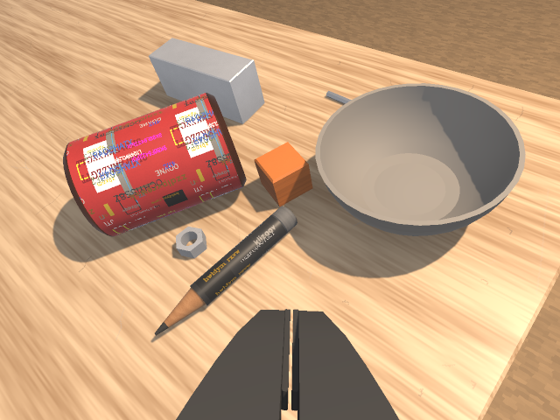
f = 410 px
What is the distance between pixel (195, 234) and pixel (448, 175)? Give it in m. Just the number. 0.186
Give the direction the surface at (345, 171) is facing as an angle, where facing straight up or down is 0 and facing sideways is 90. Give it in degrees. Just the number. 48
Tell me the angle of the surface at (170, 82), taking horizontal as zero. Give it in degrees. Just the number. 90
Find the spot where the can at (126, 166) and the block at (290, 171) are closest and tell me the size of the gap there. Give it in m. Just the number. 0.010
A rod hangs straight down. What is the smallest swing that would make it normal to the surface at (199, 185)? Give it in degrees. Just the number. 88
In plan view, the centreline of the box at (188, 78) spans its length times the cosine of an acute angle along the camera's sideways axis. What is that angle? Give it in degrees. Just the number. 36
